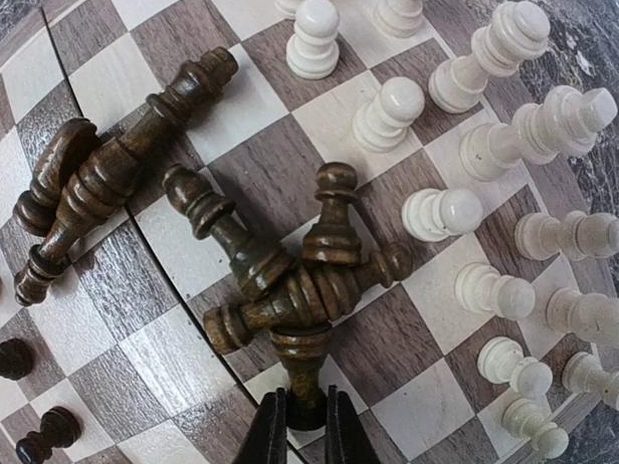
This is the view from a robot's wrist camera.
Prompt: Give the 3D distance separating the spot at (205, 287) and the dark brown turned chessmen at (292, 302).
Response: I'd say 3.0 cm.

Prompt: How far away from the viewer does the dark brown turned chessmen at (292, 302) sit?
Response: I'd estimate 8.5 cm.

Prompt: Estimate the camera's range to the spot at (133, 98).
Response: About 9.7 cm.

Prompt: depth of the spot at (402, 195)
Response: Approximately 10.2 cm.

